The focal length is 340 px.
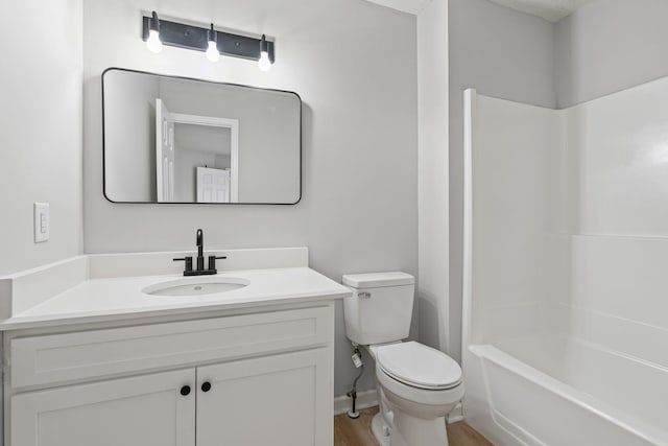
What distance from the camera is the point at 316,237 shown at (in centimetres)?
186

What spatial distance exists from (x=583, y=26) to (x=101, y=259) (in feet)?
9.61

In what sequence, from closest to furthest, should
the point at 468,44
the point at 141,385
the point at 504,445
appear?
the point at 141,385 → the point at 504,445 → the point at 468,44

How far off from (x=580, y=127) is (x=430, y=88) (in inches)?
37.6

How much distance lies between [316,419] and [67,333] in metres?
0.86

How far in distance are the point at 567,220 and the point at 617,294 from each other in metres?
0.51

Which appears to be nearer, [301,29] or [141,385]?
[141,385]

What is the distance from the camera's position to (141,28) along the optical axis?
155 centimetres

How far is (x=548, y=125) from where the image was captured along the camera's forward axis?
2.12 meters

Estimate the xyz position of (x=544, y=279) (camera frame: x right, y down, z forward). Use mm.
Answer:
(1311, 351, 2090)

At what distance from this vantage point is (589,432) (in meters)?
1.27

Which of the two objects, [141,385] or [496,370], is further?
[496,370]

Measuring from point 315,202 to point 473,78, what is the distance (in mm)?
1151

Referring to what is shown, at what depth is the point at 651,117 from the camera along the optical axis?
5.56 ft

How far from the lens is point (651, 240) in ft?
5.42

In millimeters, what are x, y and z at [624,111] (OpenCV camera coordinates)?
(1568, -603, 1809)

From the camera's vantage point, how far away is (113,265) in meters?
1.49

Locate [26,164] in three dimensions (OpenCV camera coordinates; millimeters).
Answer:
(-956, -182, 1042)

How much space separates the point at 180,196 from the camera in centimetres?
160

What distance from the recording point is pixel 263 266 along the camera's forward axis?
1715mm

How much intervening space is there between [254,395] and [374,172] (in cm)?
132

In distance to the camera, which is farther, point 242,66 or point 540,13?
point 540,13

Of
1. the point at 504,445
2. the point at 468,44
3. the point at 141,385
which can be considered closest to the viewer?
the point at 141,385
